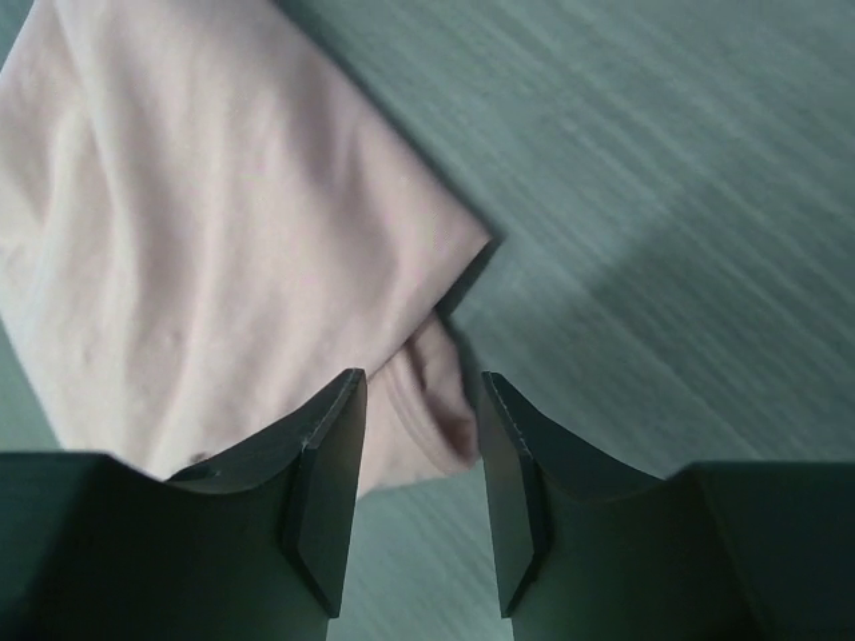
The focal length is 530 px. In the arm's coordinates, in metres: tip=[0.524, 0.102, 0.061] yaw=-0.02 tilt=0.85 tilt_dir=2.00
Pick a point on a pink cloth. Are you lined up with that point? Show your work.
Pink cloth: pixel (223, 237)
Where the gripper would land if lowered vertically: (462, 362)
Error right in the picture ≈ -0.076 m
Error up in the picture ≈ 0.041 m
Picture right, in the arm's axes = (cos(yaw), sin(yaw)) = (cos(-0.02), sin(-0.02)) = (1.000, -0.020)
Picture up, in the arm's axes = (-sin(yaw), cos(yaw)) = (0.020, 1.000)
Move = error right × picture right + error up × picture up = -0.076 × (1.000, -0.020) + 0.041 × (0.020, 1.000) = (-0.075, 0.043) m
Target = tip + move = (0.524, 0.102) + (-0.075, 0.043) = (0.449, 0.145) m
Distance to move = √((-0.075)² + 0.043²) = 0.086 m
Lined up (within 0.02 m)? 0.086 ≥ 0.02, so no
